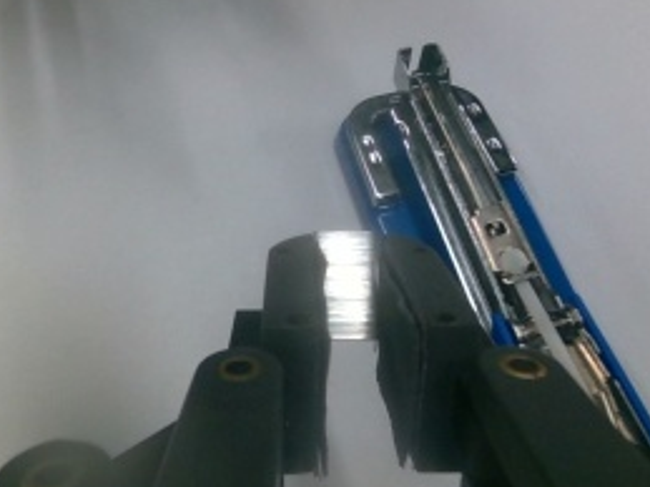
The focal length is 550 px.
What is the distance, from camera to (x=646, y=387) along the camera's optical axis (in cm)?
16.9

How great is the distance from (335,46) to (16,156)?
0.478 ft

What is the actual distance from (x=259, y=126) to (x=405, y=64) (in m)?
0.066

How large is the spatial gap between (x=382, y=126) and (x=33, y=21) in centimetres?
18.8

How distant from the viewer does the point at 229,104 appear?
0.232m

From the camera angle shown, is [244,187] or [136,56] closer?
[244,187]

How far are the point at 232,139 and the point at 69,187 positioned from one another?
67 mm

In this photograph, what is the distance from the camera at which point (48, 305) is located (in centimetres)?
18.2

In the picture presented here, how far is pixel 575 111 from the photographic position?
0.228 metres

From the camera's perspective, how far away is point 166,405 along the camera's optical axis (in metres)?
0.165

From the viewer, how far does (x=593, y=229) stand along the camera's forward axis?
199mm

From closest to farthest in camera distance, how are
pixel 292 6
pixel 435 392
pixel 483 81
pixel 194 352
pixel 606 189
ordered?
1. pixel 435 392
2. pixel 194 352
3. pixel 606 189
4. pixel 483 81
5. pixel 292 6

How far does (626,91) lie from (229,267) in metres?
0.180

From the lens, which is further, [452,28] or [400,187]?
[452,28]

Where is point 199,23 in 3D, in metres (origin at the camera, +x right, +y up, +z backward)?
(-0.061, 0.106, -0.260)

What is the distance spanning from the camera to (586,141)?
22.0 cm

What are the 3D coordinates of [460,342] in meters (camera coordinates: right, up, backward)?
(0.018, -0.013, -0.074)

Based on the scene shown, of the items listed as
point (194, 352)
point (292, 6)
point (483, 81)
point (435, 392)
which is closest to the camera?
point (435, 392)

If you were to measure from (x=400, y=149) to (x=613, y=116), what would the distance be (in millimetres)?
99

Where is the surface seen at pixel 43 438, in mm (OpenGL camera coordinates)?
(-85, -59, -160)

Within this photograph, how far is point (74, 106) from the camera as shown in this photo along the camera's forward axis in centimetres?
23.2

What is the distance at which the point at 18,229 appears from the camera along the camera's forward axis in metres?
0.199
